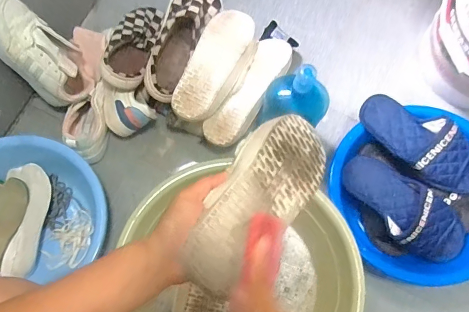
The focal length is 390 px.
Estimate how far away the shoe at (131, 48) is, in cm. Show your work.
Edge pixels: (148, 6), (118, 89)
Real size across the view ≈ 18.7 cm
Apparent size = √((148 - 118)² + (89 - 6)²) = 88 px
Depth = focal length · real size / apparent size = 390 · 18.7 / 88 = 82.9 cm
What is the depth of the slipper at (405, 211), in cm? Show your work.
Edge pixels: (351, 159), (456, 256)
Real size across the view ≈ 27.4 cm
Apparent size = √((456 - 351)² + (256 - 159)²) = 143 px
Depth = focal length · real size / apparent size = 390 · 27.4 / 143 = 74.7 cm
